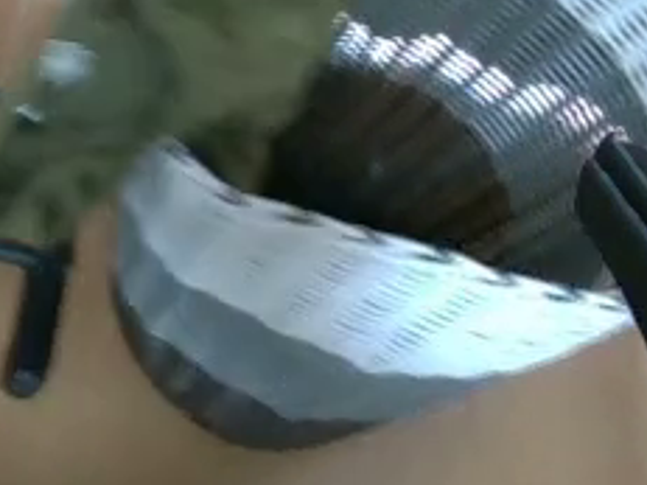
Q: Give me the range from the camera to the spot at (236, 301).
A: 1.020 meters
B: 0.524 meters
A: B: 0.524 meters
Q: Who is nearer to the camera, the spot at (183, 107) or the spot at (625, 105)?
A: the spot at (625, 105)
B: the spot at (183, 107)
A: B: the spot at (183, 107)
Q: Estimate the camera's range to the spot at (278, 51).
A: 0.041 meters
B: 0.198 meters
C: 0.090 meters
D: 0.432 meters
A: D: 0.432 meters
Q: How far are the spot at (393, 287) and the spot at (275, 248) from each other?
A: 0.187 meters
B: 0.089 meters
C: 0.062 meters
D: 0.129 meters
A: C: 0.062 meters
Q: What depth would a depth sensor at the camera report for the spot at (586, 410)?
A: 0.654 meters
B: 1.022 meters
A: B: 1.022 meters
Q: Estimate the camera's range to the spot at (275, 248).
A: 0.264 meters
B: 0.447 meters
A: B: 0.447 meters
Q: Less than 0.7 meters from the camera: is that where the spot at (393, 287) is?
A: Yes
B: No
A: A: Yes
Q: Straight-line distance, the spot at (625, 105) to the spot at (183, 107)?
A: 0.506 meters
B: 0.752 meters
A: A: 0.506 meters
